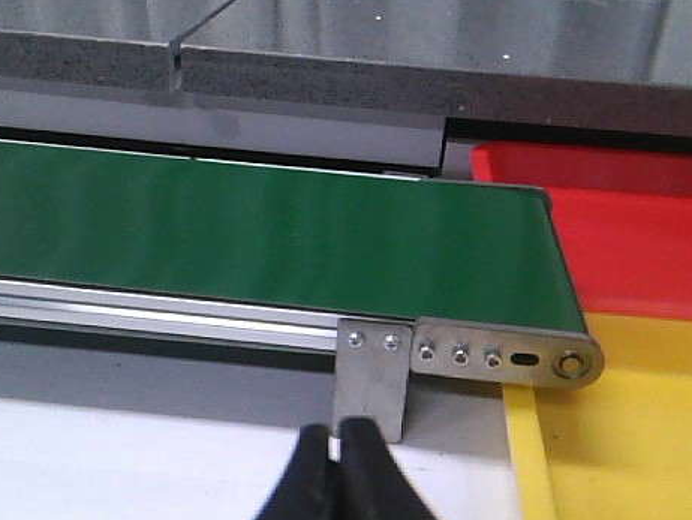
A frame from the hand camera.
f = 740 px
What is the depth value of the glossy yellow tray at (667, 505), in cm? 32.5
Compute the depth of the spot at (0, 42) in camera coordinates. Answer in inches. 23.8
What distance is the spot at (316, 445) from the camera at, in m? 0.102
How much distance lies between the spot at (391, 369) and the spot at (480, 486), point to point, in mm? 66
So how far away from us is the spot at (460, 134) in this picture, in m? 0.621
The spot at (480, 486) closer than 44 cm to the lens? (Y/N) Y.
